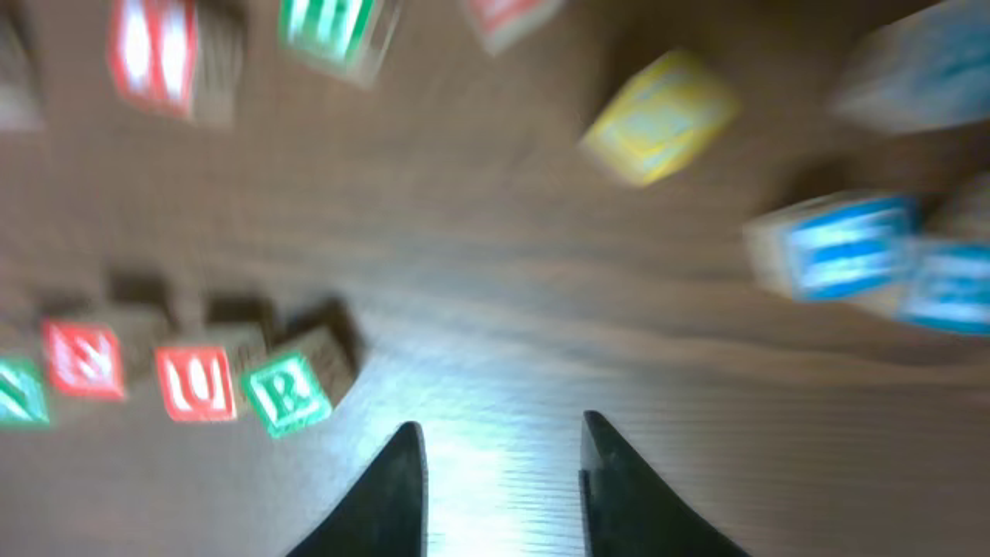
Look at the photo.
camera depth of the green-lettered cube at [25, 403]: 210 millimeters
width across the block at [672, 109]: 34 millimeters
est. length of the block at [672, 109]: 51 millimeters
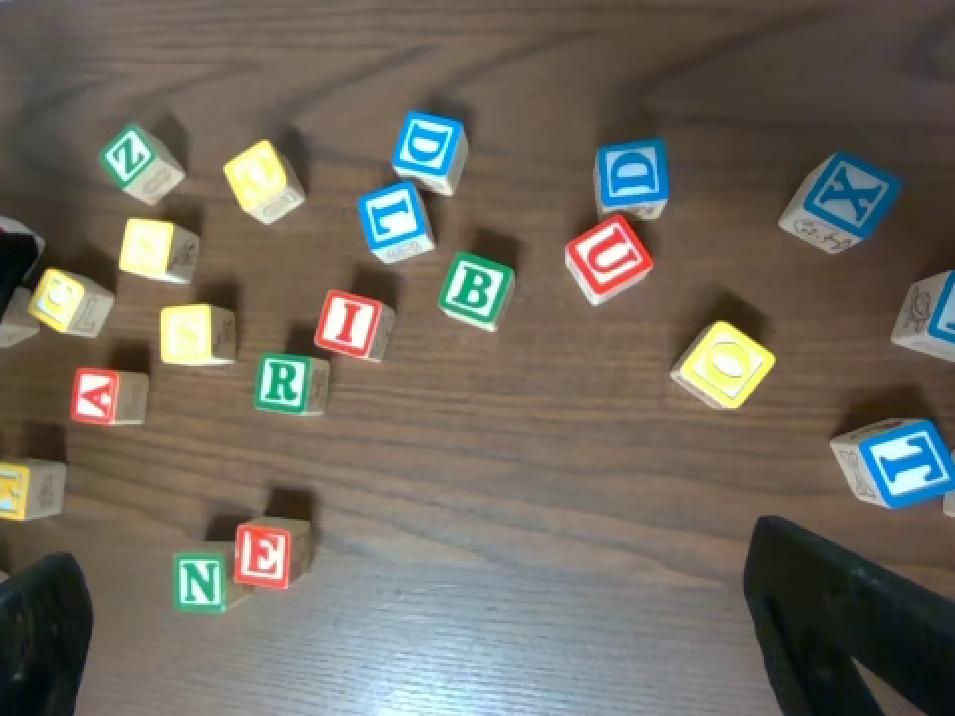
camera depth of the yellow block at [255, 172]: 351 millimeters
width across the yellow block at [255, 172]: 31 millimeters
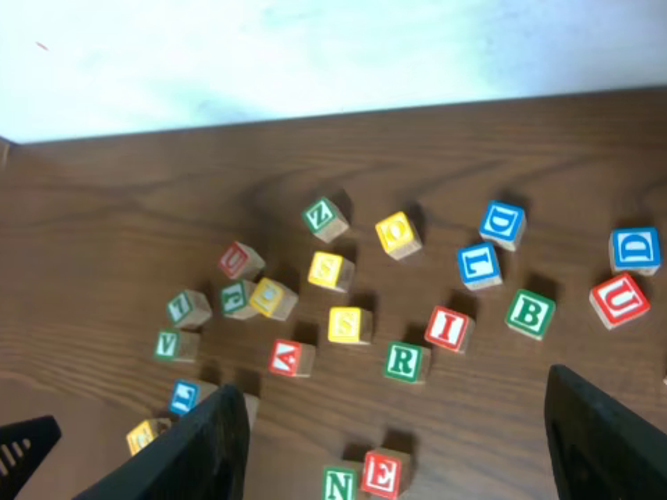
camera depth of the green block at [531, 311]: 349 millimeters
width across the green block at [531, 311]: 31 millimeters
